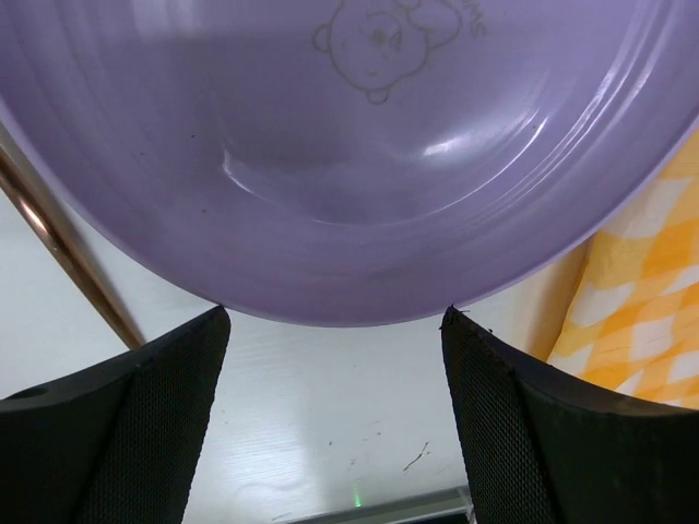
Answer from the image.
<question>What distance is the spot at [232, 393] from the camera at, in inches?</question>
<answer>9 inches</answer>
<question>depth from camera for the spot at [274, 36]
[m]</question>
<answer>0.12 metres</answer>
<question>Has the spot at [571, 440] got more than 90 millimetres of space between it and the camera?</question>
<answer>no</answer>
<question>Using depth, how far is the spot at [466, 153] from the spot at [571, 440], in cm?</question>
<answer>12 centimetres</answer>
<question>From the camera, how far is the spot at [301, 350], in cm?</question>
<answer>21 centimetres</answer>
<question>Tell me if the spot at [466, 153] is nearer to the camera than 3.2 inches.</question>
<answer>no</answer>
